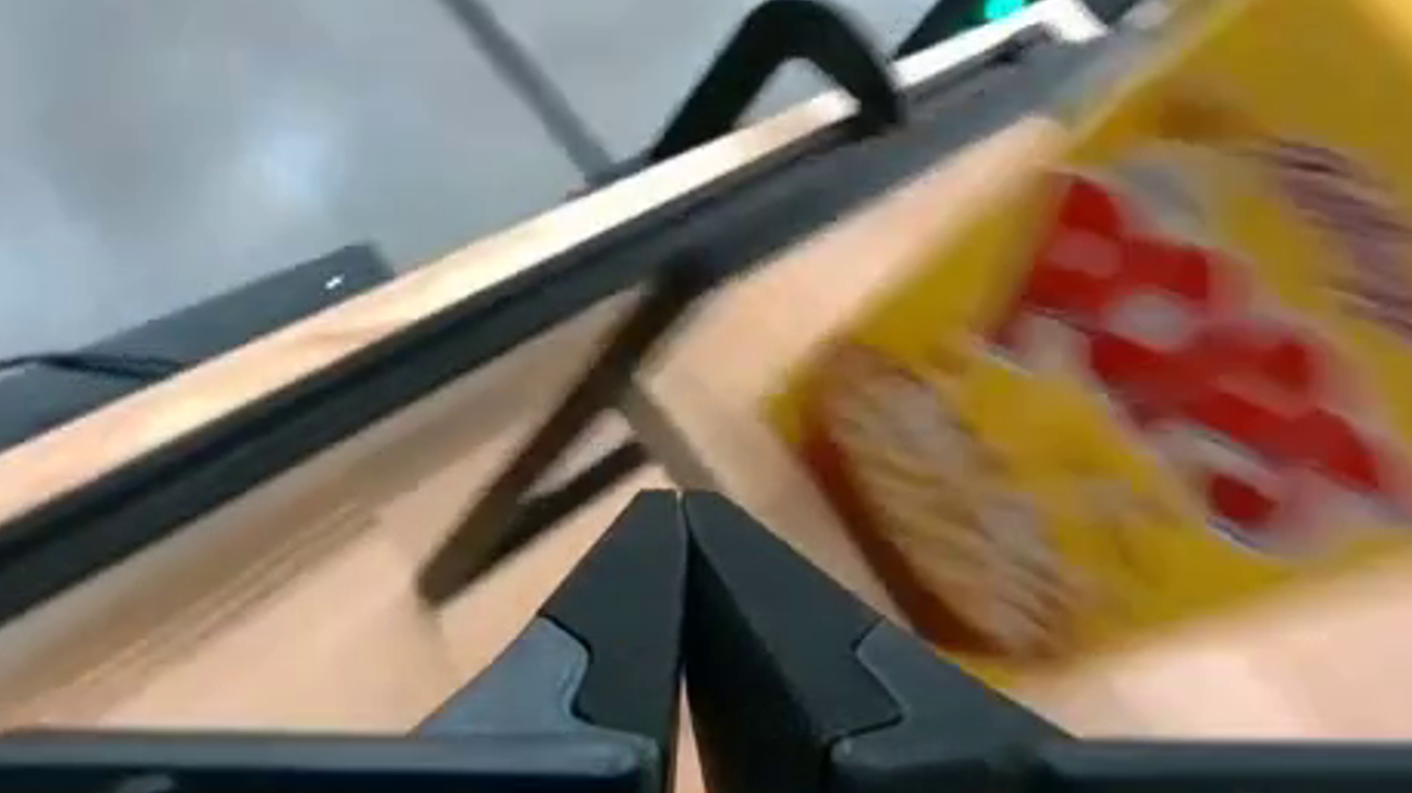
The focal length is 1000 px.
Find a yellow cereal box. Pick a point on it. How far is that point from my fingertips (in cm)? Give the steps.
Where the fingertips would meet: pixel (689, 539), depth ≈ 11.0 cm
Yellow cereal box: pixel (1201, 385), depth ≈ 14.2 cm
Forward = object depth − fingertip depth = 14.2 − 11.0 = 3.2 cm
Right of the fingertips ≈ 7.7 cm
Down from the fingertips ≈ -1.6 cm
Total distance = √(forward² + right² + down²) = √(3.2² + 7.7² + (-1.6)²) = 8.5 cm
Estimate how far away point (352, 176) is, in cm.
143.5
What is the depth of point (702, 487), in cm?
19.6
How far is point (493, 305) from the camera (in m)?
0.380
